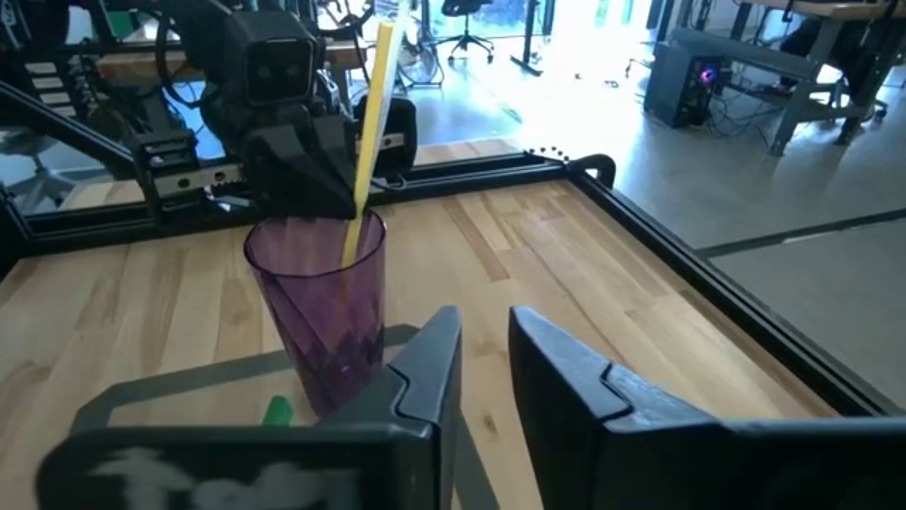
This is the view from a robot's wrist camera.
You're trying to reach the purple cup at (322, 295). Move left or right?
Left.
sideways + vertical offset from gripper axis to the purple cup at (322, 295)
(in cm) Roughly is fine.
9 cm to the left and 7 cm down.
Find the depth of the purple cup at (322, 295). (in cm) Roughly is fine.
28 cm.
